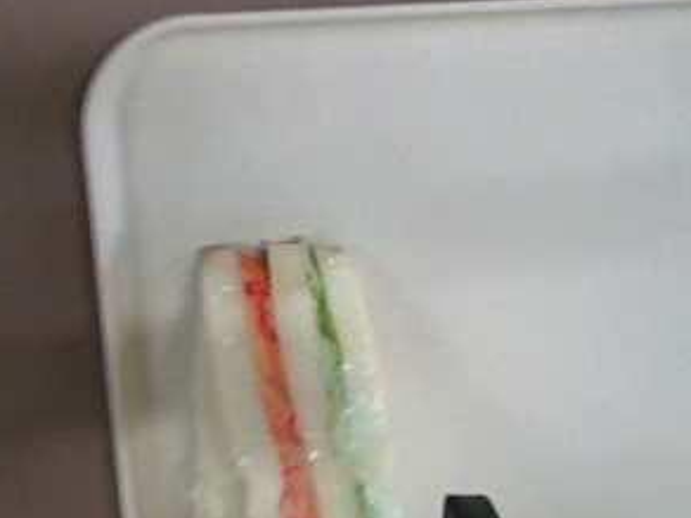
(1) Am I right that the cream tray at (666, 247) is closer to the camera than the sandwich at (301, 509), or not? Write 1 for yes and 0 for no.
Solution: 0
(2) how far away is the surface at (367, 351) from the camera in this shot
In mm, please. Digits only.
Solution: 296
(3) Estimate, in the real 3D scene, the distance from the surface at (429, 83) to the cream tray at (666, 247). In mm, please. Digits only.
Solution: 101
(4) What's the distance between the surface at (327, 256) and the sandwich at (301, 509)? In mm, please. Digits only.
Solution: 84
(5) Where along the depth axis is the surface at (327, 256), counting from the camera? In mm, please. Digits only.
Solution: 299
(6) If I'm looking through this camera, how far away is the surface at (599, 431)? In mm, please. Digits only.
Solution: 342
